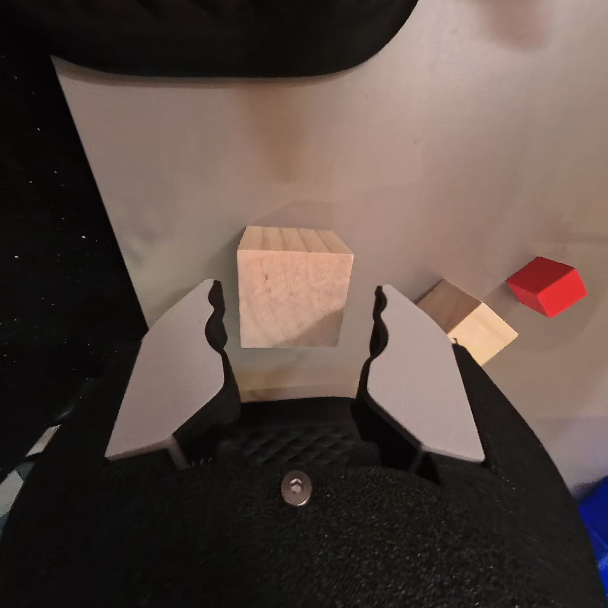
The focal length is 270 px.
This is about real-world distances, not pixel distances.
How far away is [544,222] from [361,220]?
0.393 ft

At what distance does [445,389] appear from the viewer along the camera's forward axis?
0.074m

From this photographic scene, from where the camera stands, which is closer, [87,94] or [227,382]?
[227,382]

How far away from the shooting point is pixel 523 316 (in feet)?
0.681

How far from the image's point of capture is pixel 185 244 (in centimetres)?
15.7

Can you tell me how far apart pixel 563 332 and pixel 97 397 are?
301 mm

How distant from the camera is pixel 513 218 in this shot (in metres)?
0.171

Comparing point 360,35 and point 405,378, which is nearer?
point 405,378

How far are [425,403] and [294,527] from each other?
1.70 inches

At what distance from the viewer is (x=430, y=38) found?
0.415 feet

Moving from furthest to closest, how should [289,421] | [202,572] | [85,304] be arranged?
[289,421] > [85,304] > [202,572]

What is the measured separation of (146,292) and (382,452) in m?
0.161

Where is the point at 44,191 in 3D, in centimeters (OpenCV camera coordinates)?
(-13.5, -5.8, 13.6)

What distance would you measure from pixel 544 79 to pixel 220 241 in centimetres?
19.0

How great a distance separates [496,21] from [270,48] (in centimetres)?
10.7

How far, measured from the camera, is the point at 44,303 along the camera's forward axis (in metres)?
0.163

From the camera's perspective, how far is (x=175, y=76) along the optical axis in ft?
0.401

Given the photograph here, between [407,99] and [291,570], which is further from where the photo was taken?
[407,99]

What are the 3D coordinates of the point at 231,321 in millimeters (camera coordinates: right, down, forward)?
(-50, 12, 184)

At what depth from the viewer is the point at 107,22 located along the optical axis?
0.100 meters

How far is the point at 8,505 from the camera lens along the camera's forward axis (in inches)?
51.66

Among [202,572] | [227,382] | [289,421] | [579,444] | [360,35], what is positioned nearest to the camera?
[202,572]

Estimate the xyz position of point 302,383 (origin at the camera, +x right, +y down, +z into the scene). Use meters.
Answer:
(-0.002, 0.064, 0.216)
